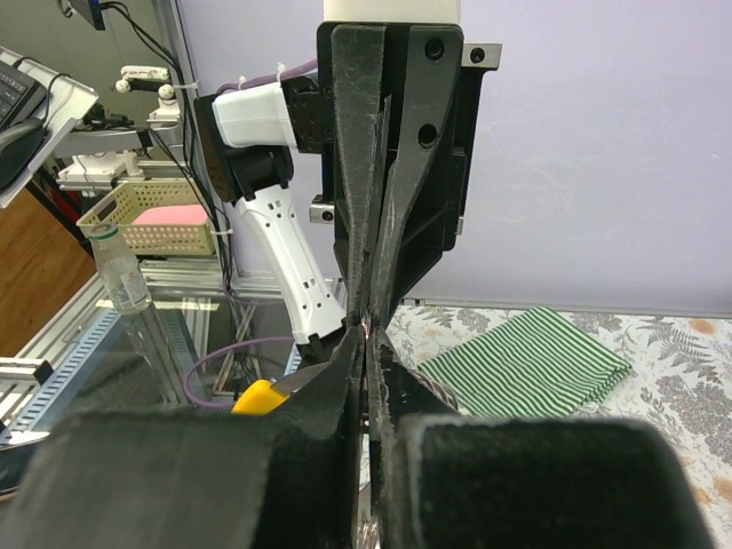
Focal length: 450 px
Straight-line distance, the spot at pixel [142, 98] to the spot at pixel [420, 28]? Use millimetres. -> 2063 mm
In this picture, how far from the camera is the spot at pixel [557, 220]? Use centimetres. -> 78.4 cm
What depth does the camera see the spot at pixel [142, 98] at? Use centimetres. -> 186.5 cm
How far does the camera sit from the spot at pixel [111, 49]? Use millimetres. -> 2115 mm
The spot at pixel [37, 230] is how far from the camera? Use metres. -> 2.069 m
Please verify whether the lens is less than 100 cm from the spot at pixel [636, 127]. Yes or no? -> yes
